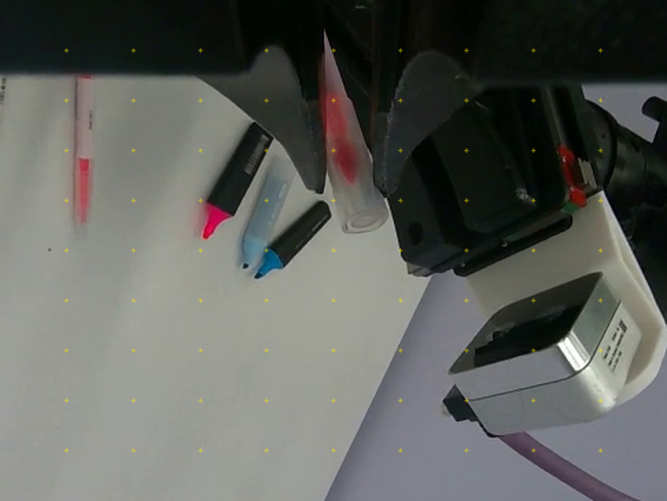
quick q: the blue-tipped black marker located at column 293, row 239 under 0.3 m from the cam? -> No.
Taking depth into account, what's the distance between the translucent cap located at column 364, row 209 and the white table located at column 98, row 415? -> Best guess: 0.375 m.
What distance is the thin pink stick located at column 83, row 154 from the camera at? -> 0.327 m or so.
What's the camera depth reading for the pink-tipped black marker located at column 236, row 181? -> The pink-tipped black marker located at column 236, row 181 sits about 0.416 m away.
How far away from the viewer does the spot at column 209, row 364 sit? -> I'd estimate 0.503 m.
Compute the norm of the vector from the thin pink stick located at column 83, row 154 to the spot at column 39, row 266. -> Around 0.079 m.
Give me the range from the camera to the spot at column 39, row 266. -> About 0.342 m from the camera.
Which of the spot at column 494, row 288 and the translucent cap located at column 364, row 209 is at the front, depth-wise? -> The translucent cap located at column 364, row 209 is closer.
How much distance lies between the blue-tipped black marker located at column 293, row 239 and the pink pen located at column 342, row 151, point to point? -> About 0.355 m.
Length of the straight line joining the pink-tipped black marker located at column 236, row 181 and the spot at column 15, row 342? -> roughly 0.186 m
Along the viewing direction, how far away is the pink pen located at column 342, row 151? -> 0.144 m.
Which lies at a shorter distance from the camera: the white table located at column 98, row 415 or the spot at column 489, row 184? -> The spot at column 489, row 184, by the look of it.
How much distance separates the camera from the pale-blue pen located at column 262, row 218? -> Maybe 0.460 m.
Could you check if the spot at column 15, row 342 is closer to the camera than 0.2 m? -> No.
